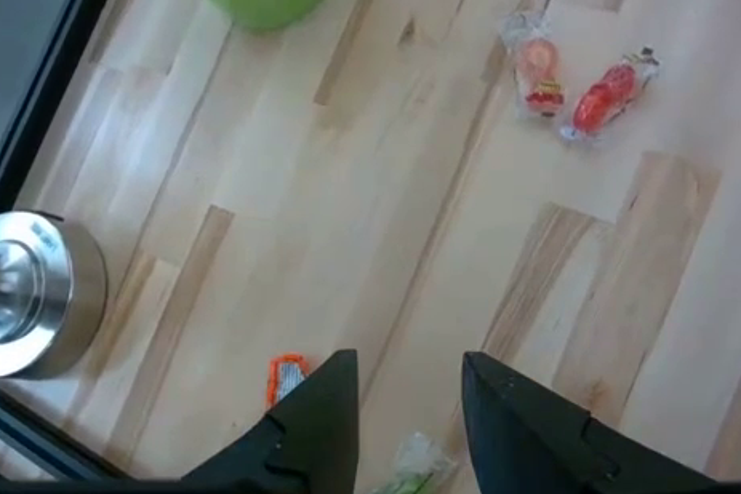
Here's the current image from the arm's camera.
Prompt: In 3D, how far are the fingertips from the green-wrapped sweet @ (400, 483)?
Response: The fingertips are 8.9 in from the green-wrapped sweet @ (400, 483).

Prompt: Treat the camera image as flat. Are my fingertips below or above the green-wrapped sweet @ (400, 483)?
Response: The fingertips appear above the green-wrapped sweet @ (400, 483) in the camera image.

